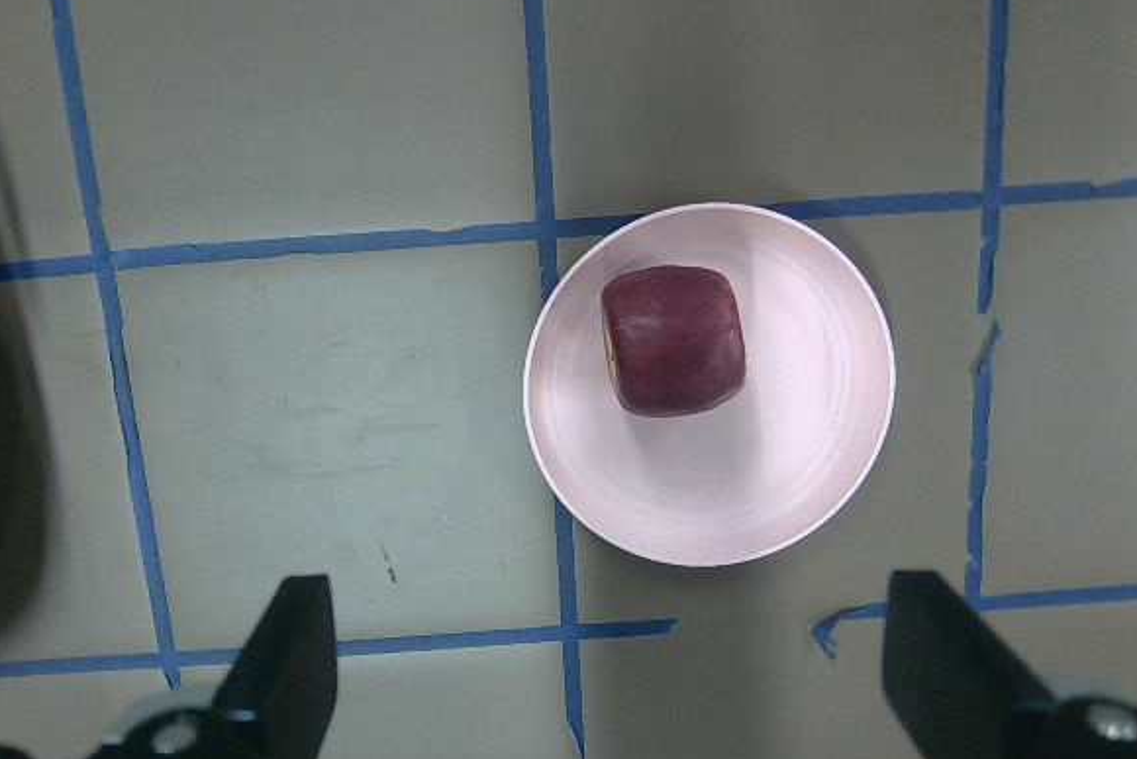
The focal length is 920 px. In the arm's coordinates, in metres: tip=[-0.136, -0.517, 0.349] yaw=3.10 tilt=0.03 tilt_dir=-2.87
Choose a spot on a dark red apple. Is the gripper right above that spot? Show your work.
Dark red apple: pixel (677, 338)
Where the gripper would land: (557, 325)
Offset right in the picture ≈ 0.054 m
Offset up in the picture ≈ 0.001 m
Picture right, in the arm's axes = (cos(yaw), sin(yaw)) = (cos(3.10), sin(3.10)) = (-0.999, 0.042)
Picture up, in the arm's axes = (-sin(yaw), cos(yaw)) = (-0.042, -0.999)
Move = offset right * picture right + offset up * picture up = 0.054 * (-0.999, 0.042) + 0.001 * (-0.042, -0.999) = (-0.054, 0.001) m
Goal = tip + move = (-0.136, -0.517) + (-0.054, 0.001) = (-0.190, -0.516) m
Distance to move = sqrt((-0.054)^2 + 0.001^2) = 0.054 m
Lined up (within 0.02 m)? 0.054 >= 0.02, so no
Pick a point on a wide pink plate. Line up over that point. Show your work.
Wide pink plate: pixel (818, 434)
Where the gripper would land: (557, 325)
Offset right in the picture ≈ 0.144 m
Offset up in the picture ≈ -0.065 m
Picture right, in the arm's axes = (cos(yaw), sin(yaw)) = (cos(3.10), sin(3.10)) = (-0.999, 0.042)
Picture up, in the arm's axes = (-sin(yaw), cos(yaw)) = (-0.042, -0.999)
Move = offset right * picture right + offset up * picture up = 0.144 * (-0.999, 0.042) + (-0.065) * (-0.042, -0.999) = (-0.141, 0.071) m
Goal = tip + move = (-0.136, -0.517) + (-0.141, 0.071) = (-0.277, -0.446) m
Distance to move = sqrt((-0.141)^2 + 0.071^2) = 0.158 m
Already lined up (within 0.02 m)? 0.158 >= 0.02, so no
